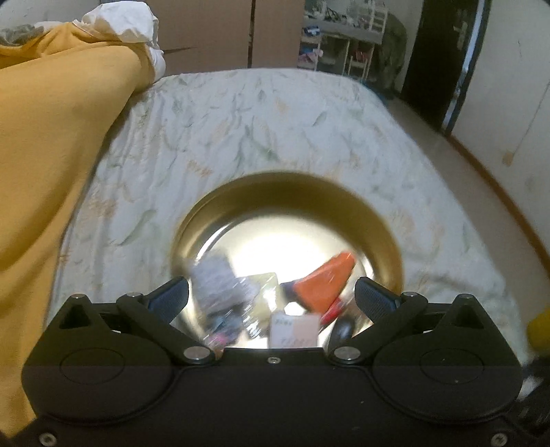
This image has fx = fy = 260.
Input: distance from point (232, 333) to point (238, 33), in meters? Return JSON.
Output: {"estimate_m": 2.214}
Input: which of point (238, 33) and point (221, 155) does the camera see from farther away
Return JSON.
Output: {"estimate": "point (238, 33)"}
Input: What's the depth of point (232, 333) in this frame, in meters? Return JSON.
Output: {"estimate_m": 0.295}
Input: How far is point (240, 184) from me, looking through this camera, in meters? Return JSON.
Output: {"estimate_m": 0.378}
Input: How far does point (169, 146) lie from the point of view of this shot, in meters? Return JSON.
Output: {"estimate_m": 0.522}
